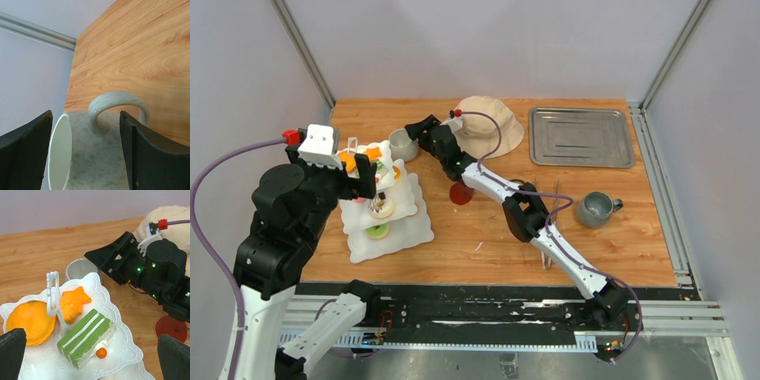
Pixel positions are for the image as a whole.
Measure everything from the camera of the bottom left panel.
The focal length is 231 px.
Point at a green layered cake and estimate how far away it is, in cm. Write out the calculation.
Location: (86, 336)
Opposite edges: (65, 357), (103, 314)
Span in pixels = sqrt((103 - 65)**2 + (357 - 314)**2) = 57 px
Real span ~ 6.6 cm
Depth = focal length * real span / span in pixels = 231 * 6.6 / 57 = 26.7 cm
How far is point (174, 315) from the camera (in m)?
0.45
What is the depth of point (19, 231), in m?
0.76
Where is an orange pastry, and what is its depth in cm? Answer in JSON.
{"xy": [31, 323], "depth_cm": 27.6}
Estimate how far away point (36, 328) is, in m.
0.27
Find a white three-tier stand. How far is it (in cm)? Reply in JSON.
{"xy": [128, 349], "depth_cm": 27.5}
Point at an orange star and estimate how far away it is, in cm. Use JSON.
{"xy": [74, 301], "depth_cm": 30.2}
